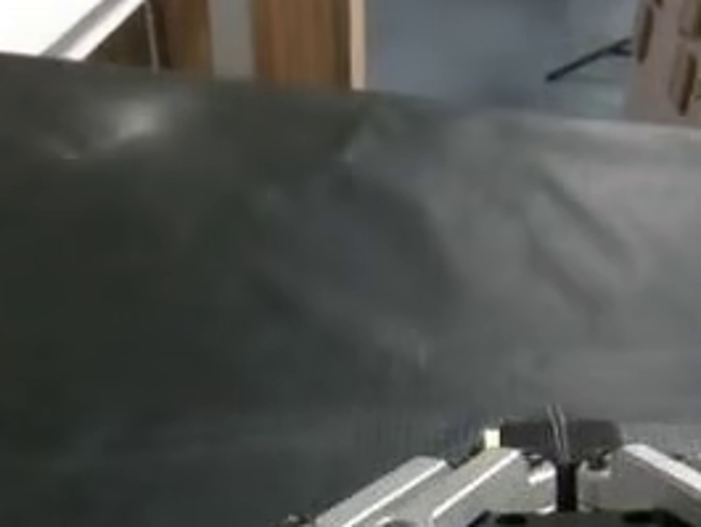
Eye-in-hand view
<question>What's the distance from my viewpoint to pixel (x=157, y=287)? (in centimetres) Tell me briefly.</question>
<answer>From the viewpoint of this photo, pixel (x=157, y=287) is 30.6 centimetres away.</answer>
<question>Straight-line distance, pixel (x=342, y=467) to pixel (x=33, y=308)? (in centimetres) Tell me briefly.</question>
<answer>The distance separating pixel (x=342, y=467) and pixel (x=33, y=308) is roughly 11.8 centimetres.</answer>
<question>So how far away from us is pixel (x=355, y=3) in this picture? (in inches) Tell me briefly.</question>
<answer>The camera sees pixel (x=355, y=3) at a depth of 35.7 inches.</answer>
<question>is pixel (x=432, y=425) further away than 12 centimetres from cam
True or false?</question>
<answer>True</answer>
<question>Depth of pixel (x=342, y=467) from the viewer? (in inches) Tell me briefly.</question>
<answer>Along the camera's viewing axis, pixel (x=342, y=467) is 9.6 inches out.</answer>
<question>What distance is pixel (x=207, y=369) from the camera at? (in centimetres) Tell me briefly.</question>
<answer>The z-distance from the camera to pixel (x=207, y=369) is 27.6 centimetres.</answer>
